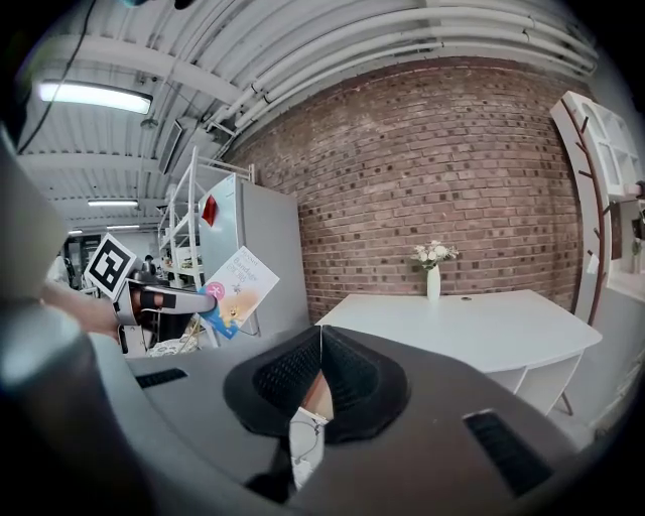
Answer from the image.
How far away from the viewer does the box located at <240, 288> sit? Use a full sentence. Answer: Measured from the camera, the box located at <240, 288> is 9.1 inches away.
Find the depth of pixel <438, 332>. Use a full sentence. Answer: Pixel <438, 332> lies at roughly 18.0 inches from the camera.
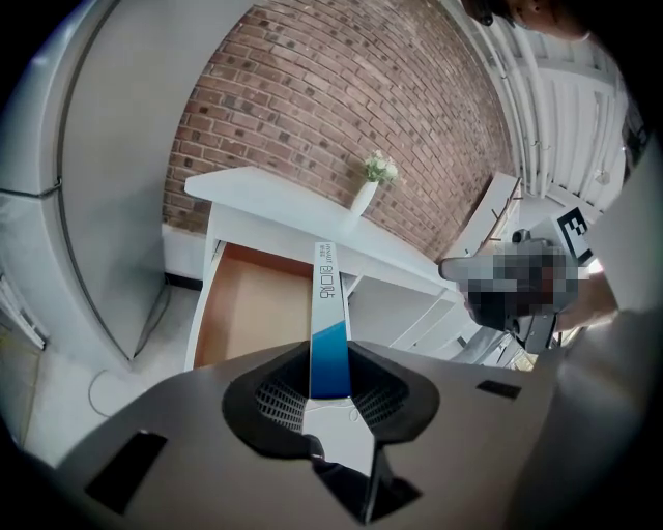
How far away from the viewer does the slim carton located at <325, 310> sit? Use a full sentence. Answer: Measured from the camera, the slim carton located at <325, 310> is 4.5 inches away.
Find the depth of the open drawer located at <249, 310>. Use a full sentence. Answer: The open drawer located at <249, 310> lies at roughly 12.6 inches from the camera.
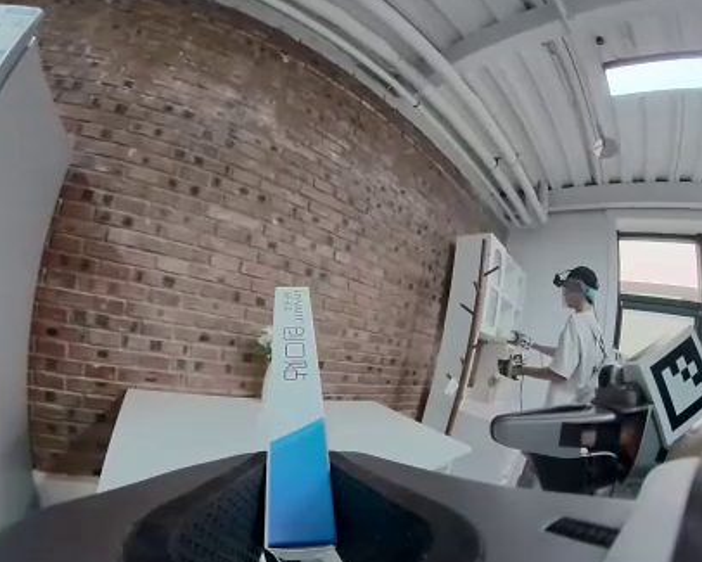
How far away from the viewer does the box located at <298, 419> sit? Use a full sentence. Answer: Measured from the camera, the box located at <298, 419> is 3.7 inches away.
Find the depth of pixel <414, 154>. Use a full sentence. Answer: Pixel <414, 154> lies at roughly 65.8 inches from the camera.
